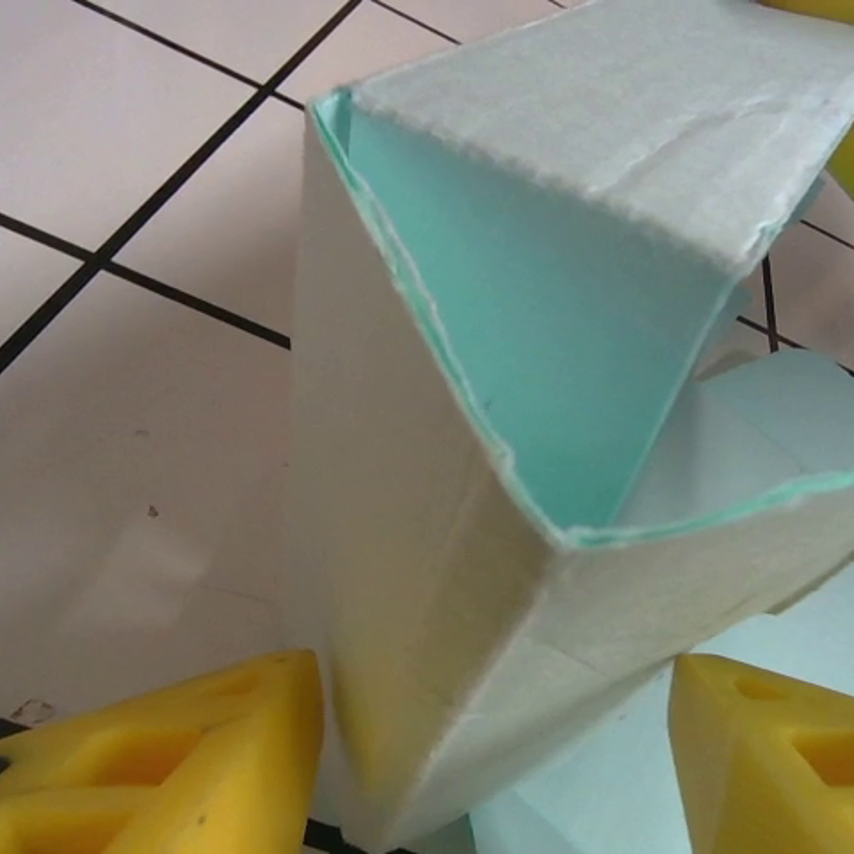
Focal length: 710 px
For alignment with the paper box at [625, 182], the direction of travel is right.
